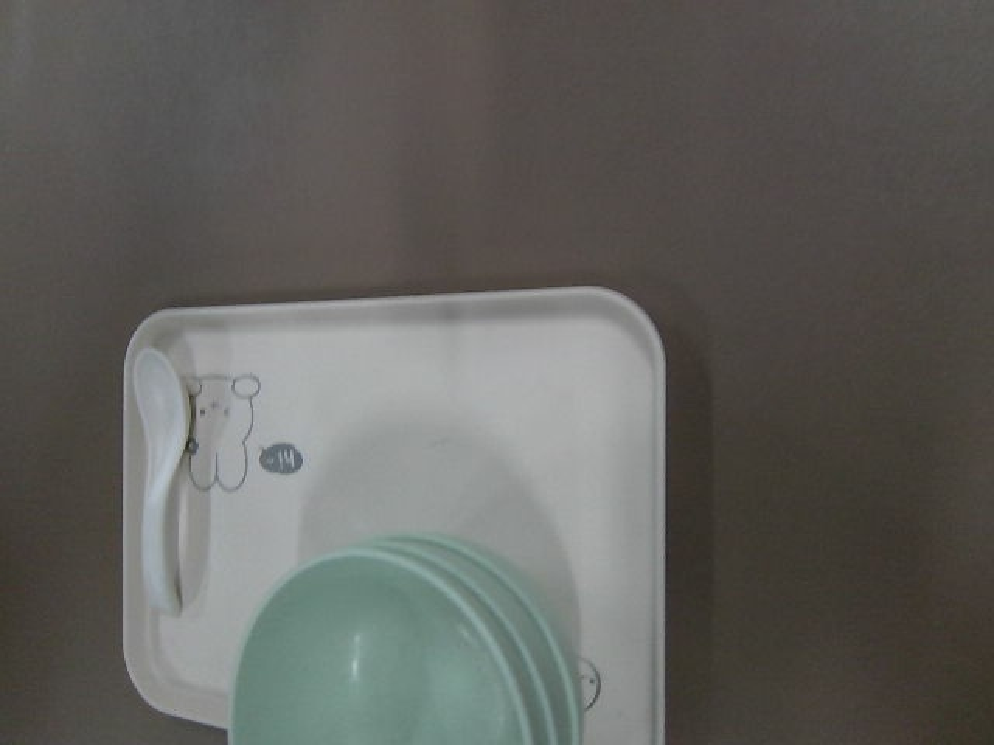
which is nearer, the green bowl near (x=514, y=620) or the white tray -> the green bowl
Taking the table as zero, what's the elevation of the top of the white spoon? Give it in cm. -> 1.8 centimeters
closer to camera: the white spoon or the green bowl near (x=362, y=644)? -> the green bowl
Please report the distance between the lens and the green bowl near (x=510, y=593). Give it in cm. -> 29.7 centimeters
